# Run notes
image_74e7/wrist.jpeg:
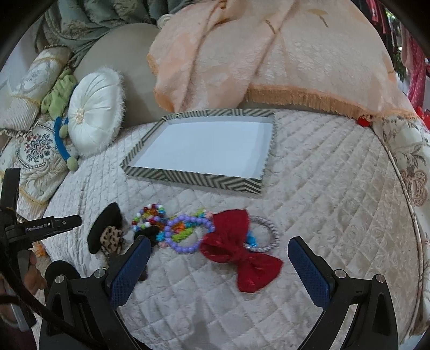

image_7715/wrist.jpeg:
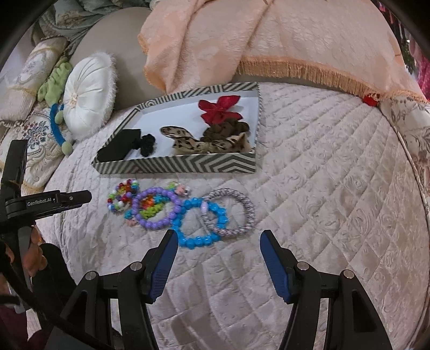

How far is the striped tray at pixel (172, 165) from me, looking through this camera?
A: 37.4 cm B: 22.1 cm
B
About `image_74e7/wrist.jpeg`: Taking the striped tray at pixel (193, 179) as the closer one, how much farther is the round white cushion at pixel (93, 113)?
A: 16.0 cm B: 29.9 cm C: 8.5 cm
A
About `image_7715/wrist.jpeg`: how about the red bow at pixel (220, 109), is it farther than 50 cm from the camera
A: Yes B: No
B
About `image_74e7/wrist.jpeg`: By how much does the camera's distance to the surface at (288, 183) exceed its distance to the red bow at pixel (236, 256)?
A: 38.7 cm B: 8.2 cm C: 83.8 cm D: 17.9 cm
B
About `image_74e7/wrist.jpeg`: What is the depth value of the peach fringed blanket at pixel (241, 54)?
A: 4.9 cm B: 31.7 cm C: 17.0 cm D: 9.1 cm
B
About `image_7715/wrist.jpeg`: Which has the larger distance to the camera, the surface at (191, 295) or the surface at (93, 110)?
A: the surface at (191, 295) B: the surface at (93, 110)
B
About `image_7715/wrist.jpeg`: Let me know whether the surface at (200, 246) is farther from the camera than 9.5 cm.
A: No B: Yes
B
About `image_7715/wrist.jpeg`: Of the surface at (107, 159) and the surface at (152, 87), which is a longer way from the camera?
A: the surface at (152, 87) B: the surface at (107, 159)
A
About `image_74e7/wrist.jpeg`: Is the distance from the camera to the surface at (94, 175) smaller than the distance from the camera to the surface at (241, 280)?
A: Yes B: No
B
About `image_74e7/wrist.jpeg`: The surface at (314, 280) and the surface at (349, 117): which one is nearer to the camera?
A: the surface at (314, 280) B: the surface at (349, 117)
A
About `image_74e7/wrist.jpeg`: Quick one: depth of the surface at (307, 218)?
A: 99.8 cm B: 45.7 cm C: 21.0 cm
C
